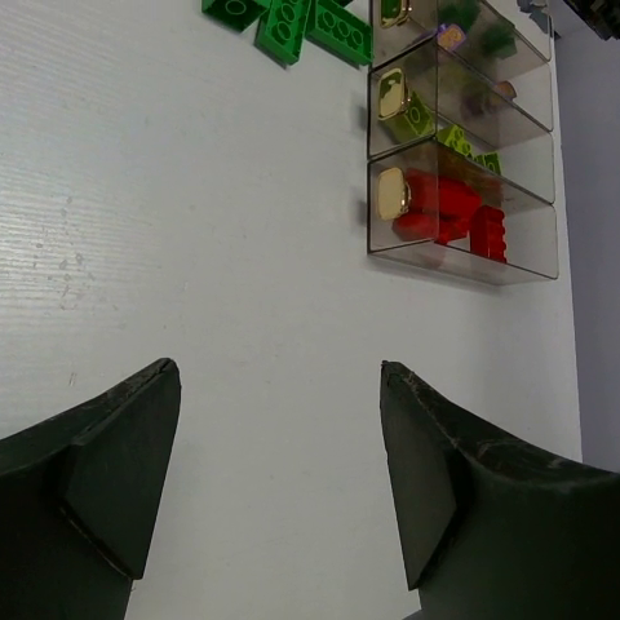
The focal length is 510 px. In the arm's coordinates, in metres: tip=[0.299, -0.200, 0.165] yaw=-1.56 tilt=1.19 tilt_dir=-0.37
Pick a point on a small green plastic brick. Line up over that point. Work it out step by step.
Small green plastic brick: pixel (333, 29)
Spot straight below the gripper: (85, 380)
Gap right in the picture ~ 0.164 m
Gap up in the picture ~ 0.276 m
Picture right, in the arm's axes = (cos(yaw), sin(yaw)) = (cos(-1.56), sin(-1.56)) = (0.011, -1.000)
Picture up, in the arm's axes = (-sin(yaw), cos(yaw)) = (1.000, 0.011)
Move = gap right * picture right + gap up * picture up = 0.164 * (0.011, -1.000) + 0.276 * (1.000, 0.011) = (0.278, -0.161) m
Goal = tip + move = (0.299, -0.200) + (0.278, -0.161) = (0.577, -0.361) m
Distance to move = sqrt(0.278**2 + (-0.161)**2) = 0.321 m
Lined up before moving (within 0.02 m)? 0.321 >= 0.02, so no
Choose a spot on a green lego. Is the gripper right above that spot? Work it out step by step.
Green lego: pixel (282, 29)
Spot straight below the gripper: (85, 380)
Gap right in the picture ~ 0.113 m
Gap up in the picture ~ 0.250 m
Picture right, in the arm's axes = (cos(yaw), sin(yaw)) = (cos(-1.56), sin(-1.56)) = (0.011, -1.000)
Picture up, in the arm's axes = (-sin(yaw), cos(yaw)) = (1.000, 0.011)
Move = gap right * picture right + gap up * picture up = 0.113 * (0.011, -1.000) + 0.250 * (1.000, 0.011) = (0.251, -0.110) m
Goal = tip + move = (0.299, -0.200) + (0.251, -0.110) = (0.550, -0.310) m
Distance to move = sqrt(0.251**2 + (-0.110)**2) = 0.274 m
Lined up (within 0.02 m)? 0.274 >= 0.02, so no
